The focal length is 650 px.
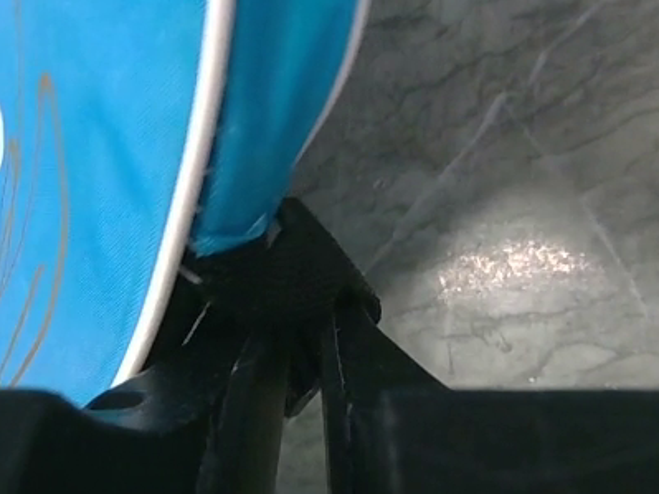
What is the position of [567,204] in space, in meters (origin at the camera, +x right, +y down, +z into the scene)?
(0.063, -0.011, 0.171)

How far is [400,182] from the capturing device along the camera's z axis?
19.4 centimetres

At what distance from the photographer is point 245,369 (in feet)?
0.295

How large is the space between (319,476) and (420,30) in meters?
0.169

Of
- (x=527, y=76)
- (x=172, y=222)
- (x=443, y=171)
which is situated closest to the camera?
(x=172, y=222)

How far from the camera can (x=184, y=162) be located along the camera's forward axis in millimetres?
93

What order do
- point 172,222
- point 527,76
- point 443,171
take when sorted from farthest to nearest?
point 443,171, point 527,76, point 172,222

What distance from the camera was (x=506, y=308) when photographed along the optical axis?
19.0 cm

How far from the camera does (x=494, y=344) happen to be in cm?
19.5

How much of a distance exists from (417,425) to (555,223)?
0.499ft

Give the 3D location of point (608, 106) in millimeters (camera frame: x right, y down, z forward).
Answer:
(69, -35, 157)

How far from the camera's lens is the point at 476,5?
16.5 centimetres

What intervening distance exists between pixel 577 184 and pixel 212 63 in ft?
0.375

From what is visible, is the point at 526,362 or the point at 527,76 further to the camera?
the point at 526,362

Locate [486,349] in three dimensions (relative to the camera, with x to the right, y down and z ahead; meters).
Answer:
(0.047, 0.031, 0.198)

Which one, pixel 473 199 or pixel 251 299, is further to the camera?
pixel 473 199

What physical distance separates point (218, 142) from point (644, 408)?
7.1cm

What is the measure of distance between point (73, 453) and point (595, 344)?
0.542 ft

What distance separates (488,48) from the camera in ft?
0.549

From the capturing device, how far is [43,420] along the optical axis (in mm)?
36

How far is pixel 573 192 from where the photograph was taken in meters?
0.169

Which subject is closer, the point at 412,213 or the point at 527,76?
the point at 527,76

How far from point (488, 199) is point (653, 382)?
0.065m
